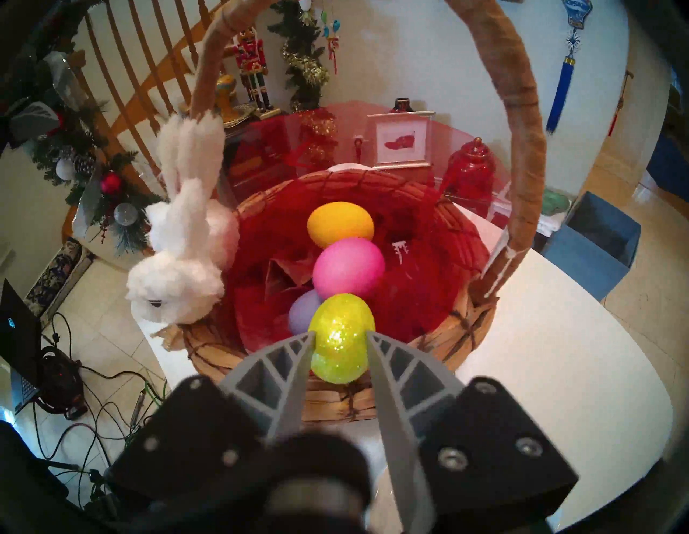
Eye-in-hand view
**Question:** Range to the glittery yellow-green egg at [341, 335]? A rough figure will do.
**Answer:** 12 centimeters.

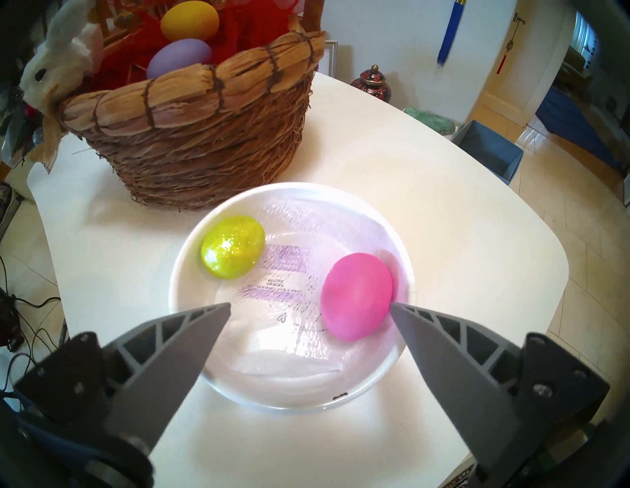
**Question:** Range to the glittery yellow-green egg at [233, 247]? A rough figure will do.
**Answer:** 14 centimeters.

